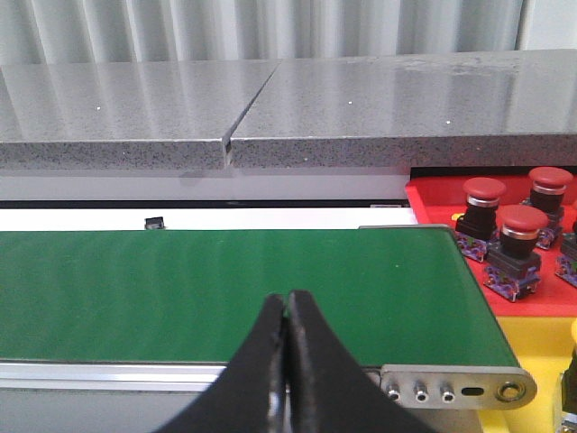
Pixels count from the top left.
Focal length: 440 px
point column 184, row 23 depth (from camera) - 42.9 in
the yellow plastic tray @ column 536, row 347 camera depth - 12.9 in
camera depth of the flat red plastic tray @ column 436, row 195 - 21.1 in
